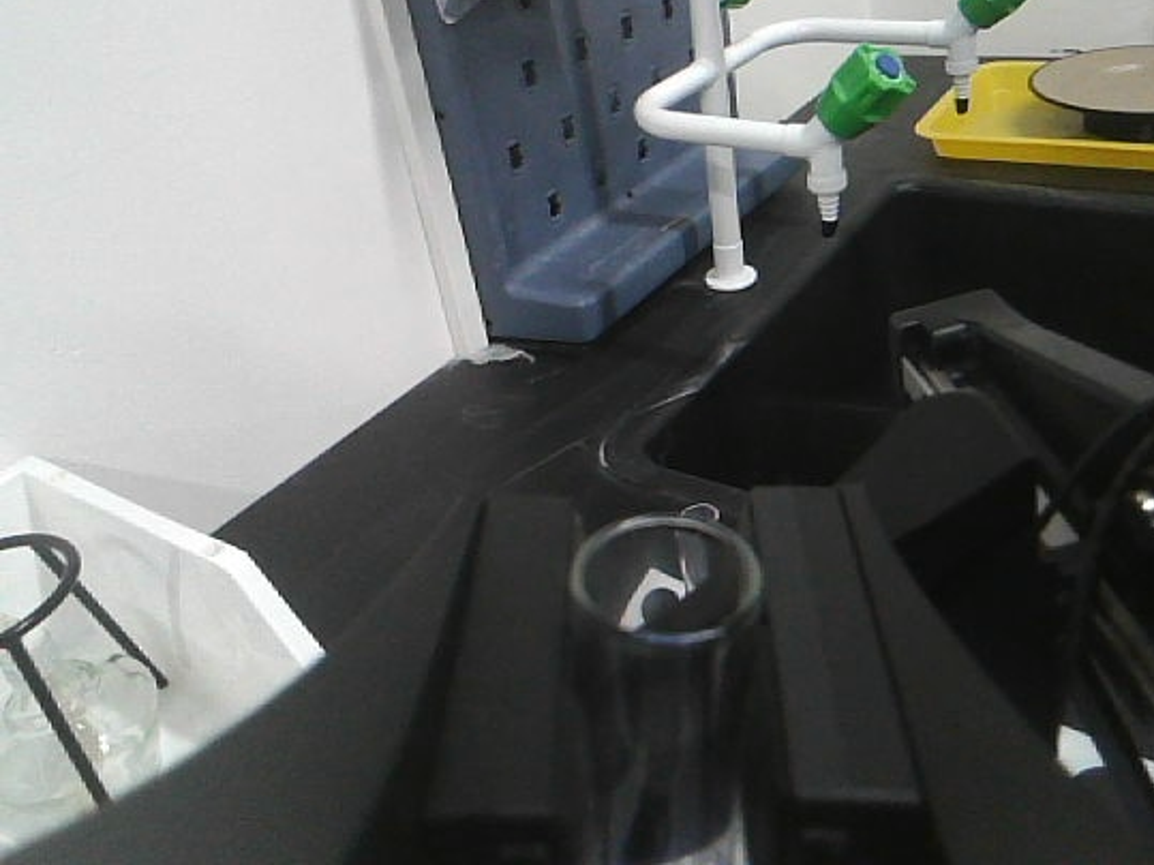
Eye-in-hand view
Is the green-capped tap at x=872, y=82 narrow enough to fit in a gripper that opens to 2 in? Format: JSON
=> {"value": true}
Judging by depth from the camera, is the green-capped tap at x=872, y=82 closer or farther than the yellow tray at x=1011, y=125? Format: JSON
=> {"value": "closer"}
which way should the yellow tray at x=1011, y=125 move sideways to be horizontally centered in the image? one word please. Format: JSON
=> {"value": "left"}
